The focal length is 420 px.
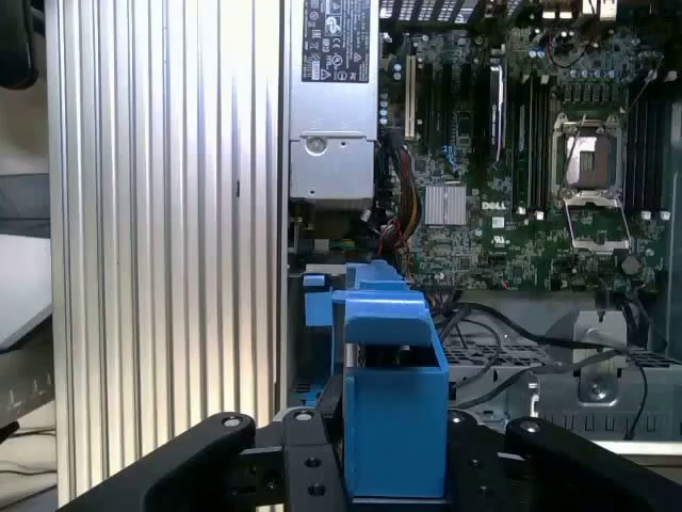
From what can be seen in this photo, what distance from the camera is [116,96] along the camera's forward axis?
1.549 ft

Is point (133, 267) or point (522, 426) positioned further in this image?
point (133, 267)

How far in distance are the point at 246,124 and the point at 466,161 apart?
247mm

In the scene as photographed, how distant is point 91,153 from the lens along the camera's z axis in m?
0.473

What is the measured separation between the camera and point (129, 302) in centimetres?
47.7

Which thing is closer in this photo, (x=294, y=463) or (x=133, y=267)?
(x=294, y=463)

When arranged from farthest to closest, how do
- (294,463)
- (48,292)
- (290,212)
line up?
(48,292)
(290,212)
(294,463)

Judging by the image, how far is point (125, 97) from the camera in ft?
1.547

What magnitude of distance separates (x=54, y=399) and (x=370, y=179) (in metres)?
0.450

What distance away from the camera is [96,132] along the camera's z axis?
18.65 inches

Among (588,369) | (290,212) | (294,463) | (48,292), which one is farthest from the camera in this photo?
(48,292)

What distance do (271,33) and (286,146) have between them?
0.241m

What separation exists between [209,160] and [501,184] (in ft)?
1.064

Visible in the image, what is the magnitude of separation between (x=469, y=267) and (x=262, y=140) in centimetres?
27.0

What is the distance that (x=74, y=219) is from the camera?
47.6cm

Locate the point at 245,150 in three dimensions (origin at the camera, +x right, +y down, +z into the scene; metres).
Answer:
(-0.107, -0.125, 0.476)

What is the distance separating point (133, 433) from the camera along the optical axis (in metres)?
0.481

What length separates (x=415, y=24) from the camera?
0.441 m

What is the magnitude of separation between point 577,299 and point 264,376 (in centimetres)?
36.4

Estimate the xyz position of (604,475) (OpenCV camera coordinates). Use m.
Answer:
(0.053, 0.042, 0.083)

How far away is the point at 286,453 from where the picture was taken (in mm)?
93

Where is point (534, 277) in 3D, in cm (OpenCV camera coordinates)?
(21.5, 1.8, 46.6)

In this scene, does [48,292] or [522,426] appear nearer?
[522,426]
